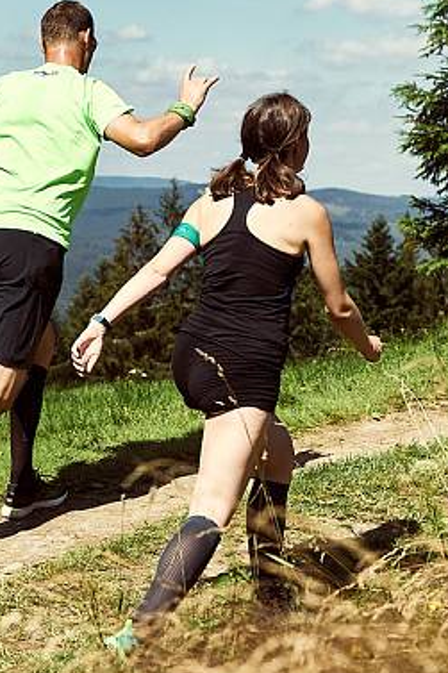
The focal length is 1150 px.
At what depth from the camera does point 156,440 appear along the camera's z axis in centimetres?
862

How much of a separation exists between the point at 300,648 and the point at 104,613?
2.40 metres

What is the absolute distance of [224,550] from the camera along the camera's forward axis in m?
5.75

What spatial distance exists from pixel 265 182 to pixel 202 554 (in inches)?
51.4

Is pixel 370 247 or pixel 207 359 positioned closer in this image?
pixel 207 359

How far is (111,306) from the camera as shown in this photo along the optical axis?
414 centimetres

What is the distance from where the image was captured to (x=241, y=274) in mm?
4110

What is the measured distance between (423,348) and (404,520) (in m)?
4.77

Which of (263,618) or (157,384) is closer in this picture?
(263,618)

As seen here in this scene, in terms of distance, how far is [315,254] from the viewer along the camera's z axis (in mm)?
4046

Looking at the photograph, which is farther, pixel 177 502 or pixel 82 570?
pixel 177 502

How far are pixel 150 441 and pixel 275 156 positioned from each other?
4769mm

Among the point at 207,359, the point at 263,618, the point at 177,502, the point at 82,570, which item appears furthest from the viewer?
the point at 177,502

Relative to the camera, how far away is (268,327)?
4.13 m

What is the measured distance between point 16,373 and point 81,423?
3.07 metres

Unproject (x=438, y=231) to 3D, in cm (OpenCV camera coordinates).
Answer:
(345, -169, 1893)

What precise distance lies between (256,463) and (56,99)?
8.41ft

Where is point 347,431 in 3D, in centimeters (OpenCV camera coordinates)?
(90, 70, 854)

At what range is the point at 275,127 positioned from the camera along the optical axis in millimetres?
4086

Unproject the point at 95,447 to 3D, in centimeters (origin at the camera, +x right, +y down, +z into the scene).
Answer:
(-95, 82, 845)

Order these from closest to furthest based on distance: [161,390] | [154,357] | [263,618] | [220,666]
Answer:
[220,666] < [263,618] < [161,390] < [154,357]

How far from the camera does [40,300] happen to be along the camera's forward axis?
19.5ft

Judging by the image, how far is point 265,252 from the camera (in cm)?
408
